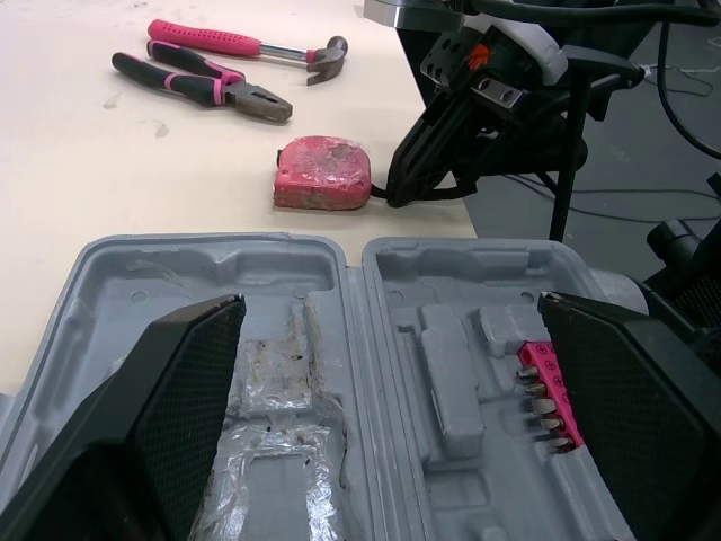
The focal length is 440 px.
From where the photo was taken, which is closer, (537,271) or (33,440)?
(33,440)

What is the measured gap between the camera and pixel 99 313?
19.0 cm

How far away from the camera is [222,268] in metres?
0.21

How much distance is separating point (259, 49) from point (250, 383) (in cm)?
33.5

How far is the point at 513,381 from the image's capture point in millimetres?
188

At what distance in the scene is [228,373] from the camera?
93mm

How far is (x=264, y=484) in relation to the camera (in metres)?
0.15

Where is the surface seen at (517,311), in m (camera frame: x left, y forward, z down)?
(-0.076, 0.208, 0.019)

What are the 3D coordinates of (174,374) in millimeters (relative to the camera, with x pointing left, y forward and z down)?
(27, 65, 15)

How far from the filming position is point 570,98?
778 millimetres

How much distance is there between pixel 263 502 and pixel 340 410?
0.135 ft

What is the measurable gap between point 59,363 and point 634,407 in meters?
0.19

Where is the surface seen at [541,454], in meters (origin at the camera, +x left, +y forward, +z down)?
(-0.071, 0.167, 0.070)

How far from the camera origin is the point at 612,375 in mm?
75

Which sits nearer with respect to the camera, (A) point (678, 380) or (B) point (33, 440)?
(A) point (678, 380)

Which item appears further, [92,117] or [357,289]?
[92,117]

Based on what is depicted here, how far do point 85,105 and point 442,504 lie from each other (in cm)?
35.6

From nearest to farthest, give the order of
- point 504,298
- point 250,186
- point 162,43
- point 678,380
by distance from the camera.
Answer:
1. point 678,380
2. point 504,298
3. point 250,186
4. point 162,43

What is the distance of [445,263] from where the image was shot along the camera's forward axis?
227 mm

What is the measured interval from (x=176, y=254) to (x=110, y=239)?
0.03 m

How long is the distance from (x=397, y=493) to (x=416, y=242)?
0.12 m

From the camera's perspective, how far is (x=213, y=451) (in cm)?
8.4

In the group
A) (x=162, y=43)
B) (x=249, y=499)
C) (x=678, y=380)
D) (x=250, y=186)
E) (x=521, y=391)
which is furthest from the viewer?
(x=162, y=43)
